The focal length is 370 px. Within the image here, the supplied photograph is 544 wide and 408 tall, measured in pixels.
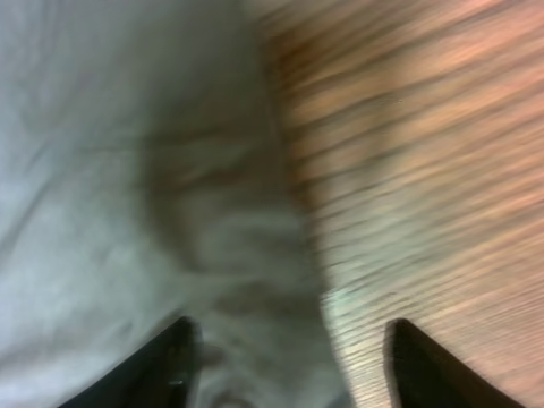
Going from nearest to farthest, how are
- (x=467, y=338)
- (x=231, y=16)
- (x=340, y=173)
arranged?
1. (x=231, y=16)
2. (x=340, y=173)
3. (x=467, y=338)

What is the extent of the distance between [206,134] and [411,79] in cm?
6.4

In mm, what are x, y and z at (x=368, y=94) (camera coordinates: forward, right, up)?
(108, 29, 33)

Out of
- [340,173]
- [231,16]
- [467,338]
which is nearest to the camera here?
[231,16]

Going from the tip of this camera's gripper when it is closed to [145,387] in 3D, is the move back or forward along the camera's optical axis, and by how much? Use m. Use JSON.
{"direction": "back", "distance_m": 0.029}

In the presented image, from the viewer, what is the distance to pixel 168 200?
0.404 ft

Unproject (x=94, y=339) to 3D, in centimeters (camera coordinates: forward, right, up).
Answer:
(15.0, -7.0, -5.4)

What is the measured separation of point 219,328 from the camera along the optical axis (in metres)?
0.146

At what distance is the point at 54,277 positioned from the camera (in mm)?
136

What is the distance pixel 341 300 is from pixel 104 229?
0.090m

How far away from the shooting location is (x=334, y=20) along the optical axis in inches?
3.92

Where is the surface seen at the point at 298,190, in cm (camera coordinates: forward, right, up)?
(12.2, 0.9, 0.4)

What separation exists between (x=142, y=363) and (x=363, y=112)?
0.288ft

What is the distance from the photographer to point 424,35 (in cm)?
10.1

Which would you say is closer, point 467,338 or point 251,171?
point 251,171

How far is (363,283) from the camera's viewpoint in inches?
5.50

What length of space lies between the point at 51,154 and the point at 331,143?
0.086 m

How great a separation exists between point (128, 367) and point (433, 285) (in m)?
0.115

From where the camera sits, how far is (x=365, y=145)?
0.378ft

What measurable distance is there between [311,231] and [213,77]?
0.060m

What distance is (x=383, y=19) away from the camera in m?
0.100

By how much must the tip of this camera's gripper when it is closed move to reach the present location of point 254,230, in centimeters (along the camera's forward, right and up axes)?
(3.4, -1.1, 2.5)

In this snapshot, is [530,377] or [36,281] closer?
[36,281]

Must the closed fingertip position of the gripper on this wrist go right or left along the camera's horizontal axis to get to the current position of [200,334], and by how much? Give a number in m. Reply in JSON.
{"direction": "left", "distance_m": 0.033}

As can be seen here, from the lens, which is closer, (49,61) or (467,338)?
(49,61)

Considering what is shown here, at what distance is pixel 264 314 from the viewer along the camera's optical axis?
144 millimetres

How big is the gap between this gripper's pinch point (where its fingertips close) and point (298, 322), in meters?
0.051
